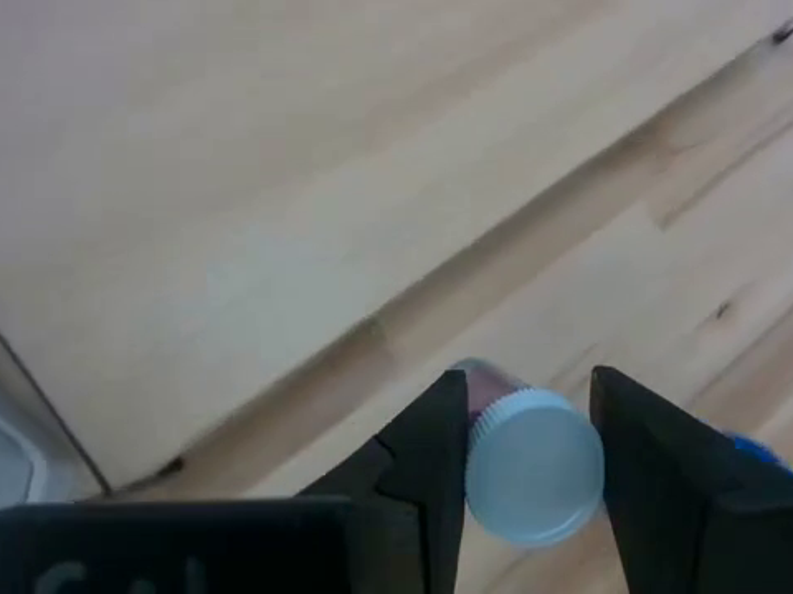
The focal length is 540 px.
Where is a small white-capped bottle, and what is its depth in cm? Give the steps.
Position in the image: (532, 467)
Edges: (525, 383), (541, 547)
Size in pixels = sqrt((541 - 525)^2 + (547 - 383)^2) = 165 px
Real size: about 2.9 cm
Depth = focal length * real size / size in pixels = 540 * 2.9 / 165 = 9.5 cm
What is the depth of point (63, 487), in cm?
20.8
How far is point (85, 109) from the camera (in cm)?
20.2
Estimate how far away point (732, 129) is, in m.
0.306
